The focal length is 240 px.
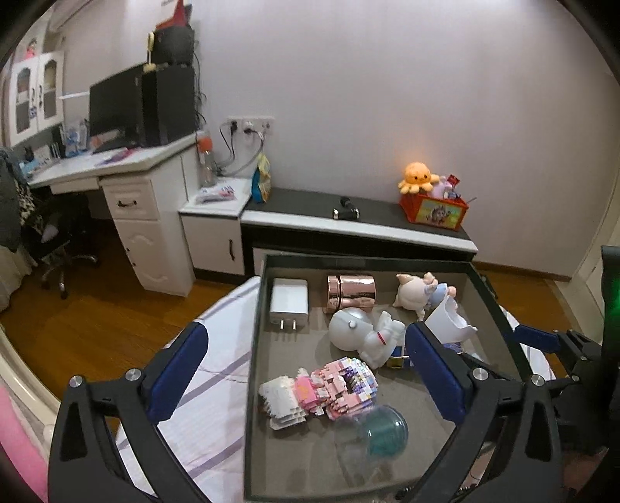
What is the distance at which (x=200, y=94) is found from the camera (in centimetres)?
96.8

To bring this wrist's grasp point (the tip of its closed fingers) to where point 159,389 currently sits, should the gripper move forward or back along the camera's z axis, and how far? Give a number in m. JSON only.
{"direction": "back", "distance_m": 0.072}

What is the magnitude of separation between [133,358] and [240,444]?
1.039 metres

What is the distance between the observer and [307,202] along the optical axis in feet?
3.840

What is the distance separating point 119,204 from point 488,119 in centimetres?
193.2

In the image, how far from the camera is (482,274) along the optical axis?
4.815 feet

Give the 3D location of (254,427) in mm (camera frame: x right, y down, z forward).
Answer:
(-36, 126, 138)

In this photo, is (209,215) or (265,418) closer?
(265,418)

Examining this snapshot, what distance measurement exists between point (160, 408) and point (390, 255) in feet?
3.630

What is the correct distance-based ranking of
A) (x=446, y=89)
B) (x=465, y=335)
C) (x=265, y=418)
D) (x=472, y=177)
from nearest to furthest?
(x=265, y=418)
(x=465, y=335)
(x=446, y=89)
(x=472, y=177)

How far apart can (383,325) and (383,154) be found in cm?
115.3

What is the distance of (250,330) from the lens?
0.809 feet

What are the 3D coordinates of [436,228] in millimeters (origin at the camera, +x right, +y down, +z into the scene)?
(688, -141, 1106)

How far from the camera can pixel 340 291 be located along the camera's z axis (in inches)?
9.63

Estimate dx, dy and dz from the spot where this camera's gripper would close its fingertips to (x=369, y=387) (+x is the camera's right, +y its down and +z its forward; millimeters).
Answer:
(57, 79, 48)

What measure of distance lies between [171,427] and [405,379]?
0.230 metres

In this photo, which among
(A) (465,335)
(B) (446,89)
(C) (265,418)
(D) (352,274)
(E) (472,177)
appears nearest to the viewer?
(C) (265,418)

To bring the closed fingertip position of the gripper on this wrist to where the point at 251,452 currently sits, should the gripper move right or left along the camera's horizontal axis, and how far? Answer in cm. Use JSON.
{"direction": "left", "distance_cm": 3.5}

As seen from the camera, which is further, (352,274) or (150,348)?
(150,348)

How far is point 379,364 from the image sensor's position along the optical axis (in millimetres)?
200

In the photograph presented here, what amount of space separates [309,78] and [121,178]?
95.5 centimetres

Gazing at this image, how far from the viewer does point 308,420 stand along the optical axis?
0.172 metres

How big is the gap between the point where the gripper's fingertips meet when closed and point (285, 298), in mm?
125

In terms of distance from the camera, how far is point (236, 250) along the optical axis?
1.105 metres

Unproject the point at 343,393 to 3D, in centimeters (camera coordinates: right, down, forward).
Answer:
(3.3, 11.5, 17.3)

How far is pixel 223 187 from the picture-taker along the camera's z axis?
1.135 meters
